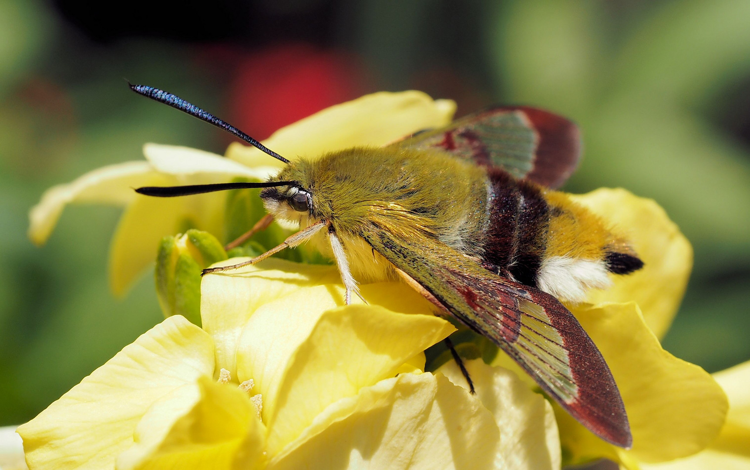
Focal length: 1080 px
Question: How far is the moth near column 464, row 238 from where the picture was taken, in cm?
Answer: 7.6

